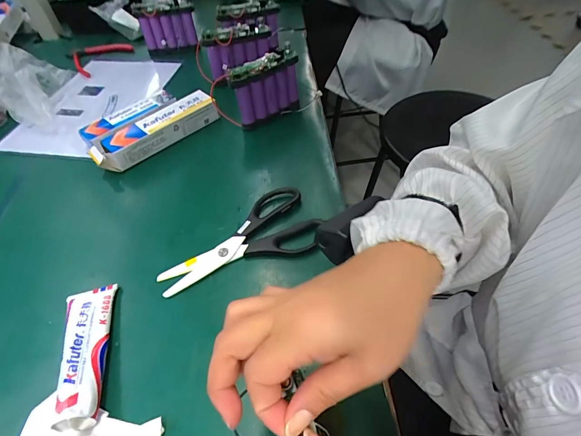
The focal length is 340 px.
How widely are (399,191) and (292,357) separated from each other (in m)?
0.17

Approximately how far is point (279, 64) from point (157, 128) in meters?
0.20

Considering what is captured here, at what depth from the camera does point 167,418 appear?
0.28 m

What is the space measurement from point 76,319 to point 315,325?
0.894 ft

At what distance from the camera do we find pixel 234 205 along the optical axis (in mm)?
440

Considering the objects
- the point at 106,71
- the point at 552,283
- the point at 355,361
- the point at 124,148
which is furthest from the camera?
the point at 106,71

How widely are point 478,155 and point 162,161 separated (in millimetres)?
416

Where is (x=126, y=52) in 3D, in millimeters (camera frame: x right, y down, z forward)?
(-347, -349, 726)

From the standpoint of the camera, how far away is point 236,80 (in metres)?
0.47

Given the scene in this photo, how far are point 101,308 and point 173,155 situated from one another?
25.7 cm

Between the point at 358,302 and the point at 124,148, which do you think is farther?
the point at 124,148

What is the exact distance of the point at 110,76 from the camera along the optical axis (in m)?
0.68

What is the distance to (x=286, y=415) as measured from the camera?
18.2 cm

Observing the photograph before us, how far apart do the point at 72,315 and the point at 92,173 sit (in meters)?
0.24

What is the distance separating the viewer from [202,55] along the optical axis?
0.66 metres

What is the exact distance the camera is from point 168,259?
0.38m

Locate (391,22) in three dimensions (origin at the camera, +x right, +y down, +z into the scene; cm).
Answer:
(29.9, -58.0, 101.9)

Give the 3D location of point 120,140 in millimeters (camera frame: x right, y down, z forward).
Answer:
(-234, -107, 474)

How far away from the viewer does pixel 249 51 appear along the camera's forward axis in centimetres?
60.6

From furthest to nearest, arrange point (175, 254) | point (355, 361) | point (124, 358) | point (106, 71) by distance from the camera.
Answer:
point (106, 71)
point (175, 254)
point (124, 358)
point (355, 361)

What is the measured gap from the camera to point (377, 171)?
40.81 inches

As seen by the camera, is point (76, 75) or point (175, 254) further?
point (76, 75)

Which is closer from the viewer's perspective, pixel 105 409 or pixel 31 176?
pixel 105 409
